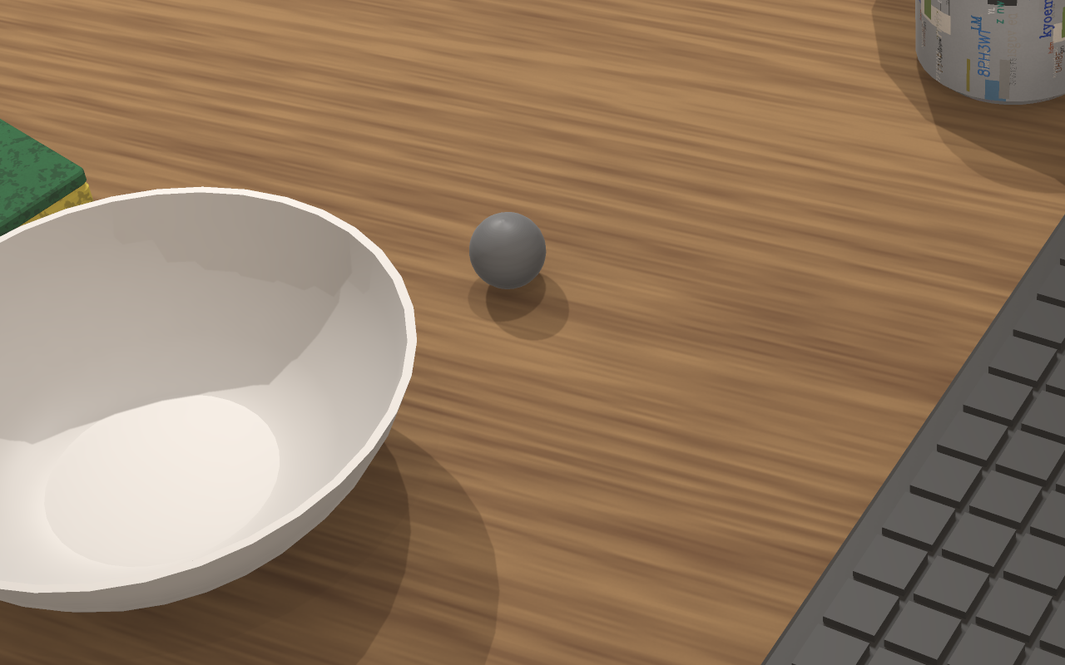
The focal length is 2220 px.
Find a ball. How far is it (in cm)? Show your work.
Position in the image: (507, 250)
Endpoints: (480, 223), (534, 277)
Span in the image = sqrt((534 - 480)^2 + (277 - 223)^2) = 76 px
Actual span ≈ 2.6 cm
Distance from the camera = focal length * actual span / span in the image = 2220 * 2.6 / 76 = 75.9 cm
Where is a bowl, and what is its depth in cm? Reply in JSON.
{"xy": [185, 390], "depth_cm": 75.0}
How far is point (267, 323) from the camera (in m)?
0.751
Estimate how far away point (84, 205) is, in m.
0.755
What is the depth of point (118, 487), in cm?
72.0
